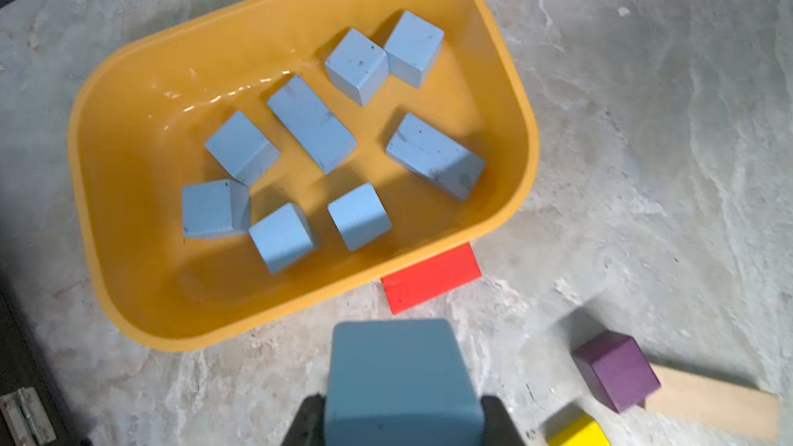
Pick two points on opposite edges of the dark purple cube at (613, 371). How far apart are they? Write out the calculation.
Real size ≈ 3.4 cm
Edge pixels: (589, 386), (643, 354)
Size in the image = √((643 − 589)² + (386 − 354)²) = 63 px
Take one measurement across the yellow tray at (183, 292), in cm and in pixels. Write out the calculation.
Real size ≈ 24.5 cm
Edge pixels: (82, 228), (511, 61)
Size in the image = √((511 − 82)² + (228 − 61)²) = 460 px
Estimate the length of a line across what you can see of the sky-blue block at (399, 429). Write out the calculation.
Real size ≈ 3.0 cm
Edge pixels: (324, 429), (482, 429)
Size in the image = 482 − 324 = 158 px
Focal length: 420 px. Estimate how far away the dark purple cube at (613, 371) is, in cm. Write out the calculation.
Depth = focal length × real size ÷ size in the image = 420 × 3.4 ÷ 63 = 22.7 cm
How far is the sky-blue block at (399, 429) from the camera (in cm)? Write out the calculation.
Depth = focal length × real size ÷ size in the image = 420 × 3.0 ÷ 158 = 8.0 cm
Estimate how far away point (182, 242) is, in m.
0.285
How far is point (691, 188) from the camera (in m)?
0.286
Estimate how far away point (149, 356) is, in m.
0.274
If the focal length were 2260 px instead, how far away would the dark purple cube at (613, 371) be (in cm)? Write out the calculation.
Depth = focal length × real size ÷ size in the image = 2260 × 3.4 ÷ 63 = 122.0 cm
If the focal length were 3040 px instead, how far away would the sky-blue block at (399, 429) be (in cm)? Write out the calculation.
Depth = focal length × real size ÷ size in the image = 3040 × 3.0 ÷ 158 = 57.7 cm
